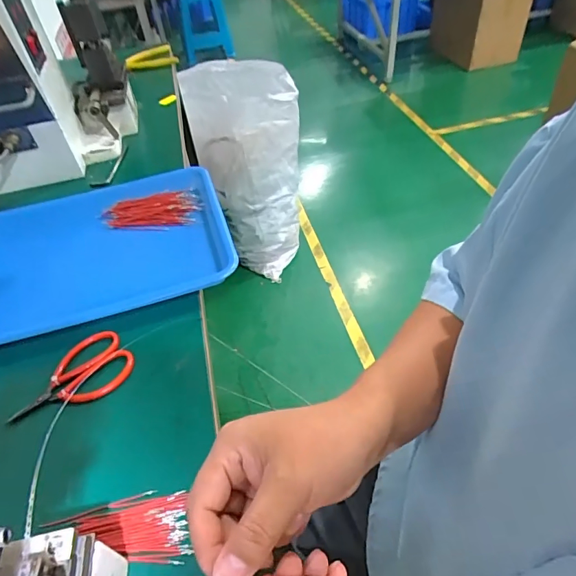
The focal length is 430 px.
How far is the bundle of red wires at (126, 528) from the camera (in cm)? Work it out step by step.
Endpoints: (42, 527), (187, 527)
Physical size ≈ 11.0 cm
Size in the image = 187 - 42 = 145 px
Distance = focal length × physical size / size in the image = 430 × 11.0 / 145 = 32.6 cm
